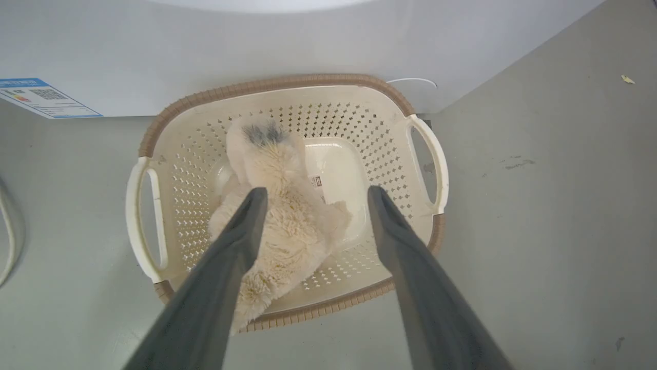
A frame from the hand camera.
How far is the plush laundry located at (292, 221) from where the picture was taken in mm? Roughly is fine.
204
How far is point (285, 109) from where the picture was taken in mm? Roughly is fine.
319
How far is point (458, 56) from where the picture was taken in mm? Roughly is fine.
264
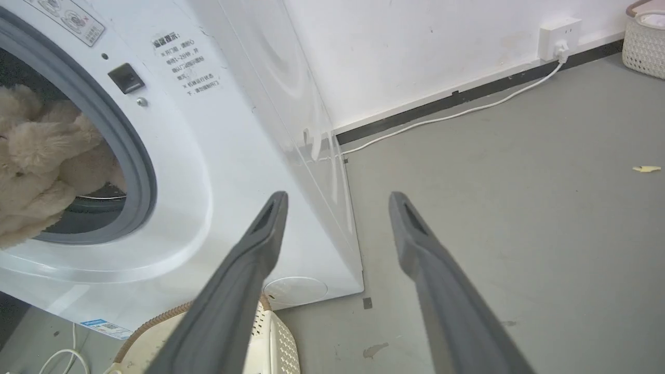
How far is the grey gasket located at (130, 156) from where the picture was taken in mm? Roughly is fine.
272
How far is point (169, 73) from where the picture was taken in mm? Roughly is fine.
201
How far is point (414, 140) from where the picture was taken in mm? Roughly is fine.
767
